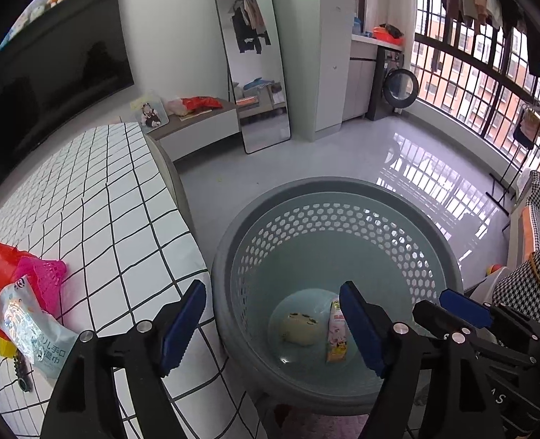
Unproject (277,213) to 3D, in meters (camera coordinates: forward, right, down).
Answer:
(0.272, 0.010, -0.007)

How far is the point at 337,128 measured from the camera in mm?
1732

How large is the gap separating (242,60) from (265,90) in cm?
29.3

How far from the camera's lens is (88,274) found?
159 mm

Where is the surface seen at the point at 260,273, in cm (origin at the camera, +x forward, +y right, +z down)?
(29.8, -1.3, 7.5)

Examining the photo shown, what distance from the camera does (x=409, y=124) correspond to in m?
2.013

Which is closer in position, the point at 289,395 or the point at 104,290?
the point at 289,395

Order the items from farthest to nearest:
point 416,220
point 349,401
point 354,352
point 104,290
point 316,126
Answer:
point 316,126
point 354,352
point 416,220
point 104,290
point 349,401

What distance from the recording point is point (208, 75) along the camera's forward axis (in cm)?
120.9

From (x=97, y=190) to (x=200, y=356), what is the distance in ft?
0.890

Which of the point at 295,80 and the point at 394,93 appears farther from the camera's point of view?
the point at 394,93

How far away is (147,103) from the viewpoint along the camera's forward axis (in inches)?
42.16

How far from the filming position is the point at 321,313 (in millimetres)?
389

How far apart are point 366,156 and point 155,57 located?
1640mm

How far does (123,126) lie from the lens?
393 millimetres

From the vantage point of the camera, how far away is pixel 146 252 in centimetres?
17.4

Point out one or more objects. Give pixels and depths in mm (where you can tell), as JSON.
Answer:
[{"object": "red bag", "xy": [1, 262]}, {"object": "blue-white packet", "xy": [26, 327]}, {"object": "houndstooth chair", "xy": [531, 275]}, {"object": "checked bedspread", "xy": [105, 209], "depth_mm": 216}, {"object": "pink net", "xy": [46, 277]}, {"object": "pink snack wrapper", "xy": [336, 332], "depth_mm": 338}]

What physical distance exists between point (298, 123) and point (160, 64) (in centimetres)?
113.7
